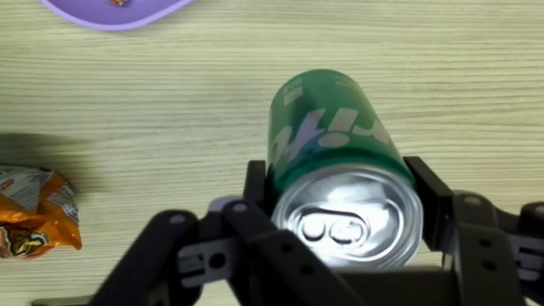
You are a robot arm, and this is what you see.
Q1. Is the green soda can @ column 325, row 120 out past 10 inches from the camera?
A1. No

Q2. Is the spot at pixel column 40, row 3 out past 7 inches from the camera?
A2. Yes

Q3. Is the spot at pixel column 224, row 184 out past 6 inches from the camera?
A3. Yes

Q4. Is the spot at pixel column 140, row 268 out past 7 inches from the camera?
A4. No

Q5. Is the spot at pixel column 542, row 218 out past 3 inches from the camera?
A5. Yes

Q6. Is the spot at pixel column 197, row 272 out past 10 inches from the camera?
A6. No

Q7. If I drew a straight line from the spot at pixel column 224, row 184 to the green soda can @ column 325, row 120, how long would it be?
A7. Straight line: 8.9 inches.

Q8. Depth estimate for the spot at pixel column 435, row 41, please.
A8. Estimated at 12.6 inches.

